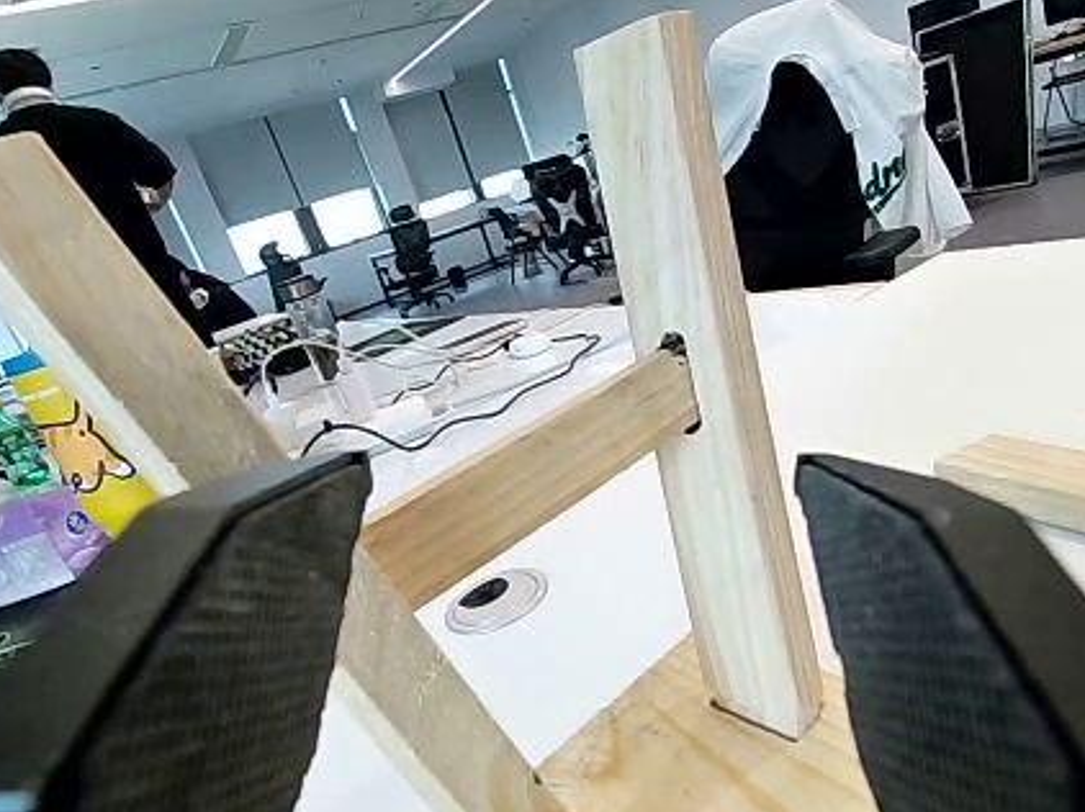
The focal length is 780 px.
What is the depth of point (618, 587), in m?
0.401
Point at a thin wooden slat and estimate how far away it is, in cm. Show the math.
Location: (638, 73)
Endpoints: (633, 27), (767, 726)
Span in the image = sqrt((767 - 633)^2 + (726 - 27)^2) = 712 px
Physical span ≈ 20.9 cm
Depth = focal length * physical span / span in the image = 780 * 20.9 / 712 = 22.9 cm
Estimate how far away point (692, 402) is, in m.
0.231
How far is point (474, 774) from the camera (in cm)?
16.9
